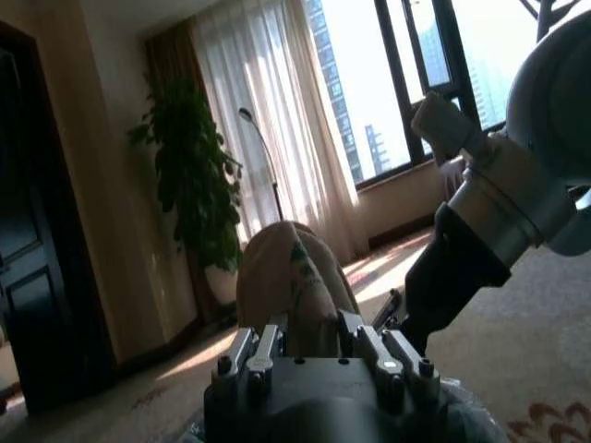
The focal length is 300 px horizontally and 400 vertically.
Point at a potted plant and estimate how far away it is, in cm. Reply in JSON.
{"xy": [198, 173], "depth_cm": 242.5}
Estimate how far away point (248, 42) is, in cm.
318.8
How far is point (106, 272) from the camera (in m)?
2.299
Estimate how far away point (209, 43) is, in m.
3.216
